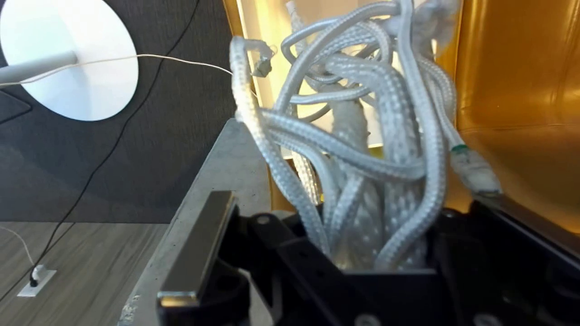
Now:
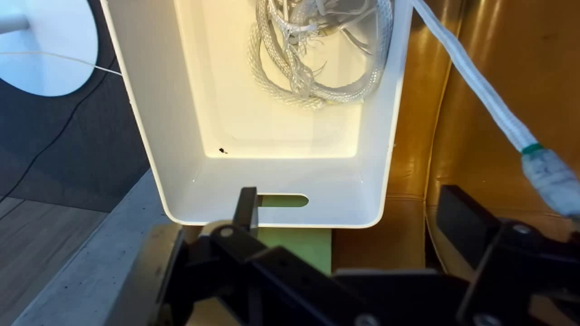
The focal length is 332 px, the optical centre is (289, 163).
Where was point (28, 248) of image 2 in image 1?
[89, 261]
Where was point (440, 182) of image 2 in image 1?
[465, 111]
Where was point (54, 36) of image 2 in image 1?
[99, 66]
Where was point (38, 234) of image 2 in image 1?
[96, 249]
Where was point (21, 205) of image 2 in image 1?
[72, 227]
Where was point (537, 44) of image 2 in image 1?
out of view
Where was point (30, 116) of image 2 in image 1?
[78, 142]
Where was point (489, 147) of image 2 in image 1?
[499, 77]
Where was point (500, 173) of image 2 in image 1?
[510, 96]
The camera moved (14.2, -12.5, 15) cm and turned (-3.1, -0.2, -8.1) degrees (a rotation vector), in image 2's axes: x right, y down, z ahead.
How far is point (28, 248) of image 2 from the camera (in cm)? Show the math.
In image 1: (89, 261)
Lens distortion: small
Corrected for the turn = (89, 261) rotated by (3.1, 0.2, 8.1) degrees = (83, 213)
Shift in x = 83 - 28 = 55 px
Pixels from centre = 83 - 289 = -206 px
Depth = (focal length * move right - pixels from centre * move ahead) / shift = (332 * 14.2 - (-206) * 15) / 55 = (4714.4 - (-3090)) / 55 = 7804.4 / 55 = 141.9 cm
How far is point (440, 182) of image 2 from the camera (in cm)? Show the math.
In image 1: (465, 111)
Lens distortion: small
Corrected for the turn = (465, 111) rotated by (3.1, 0.2, 8.1) degrees = (475, 118)
Shift in y = 118 - 182 = -64 px
Pixels from centre = 118 - 163 = -45 px
Depth = (focal length * move down - pixels from centre * move ahead) / shift = (332 * (-12.5) - (-45) * 15) / (-64) = (-4150 - (-675)) / (-64) = -3475 / (-64) = 54.3 cm
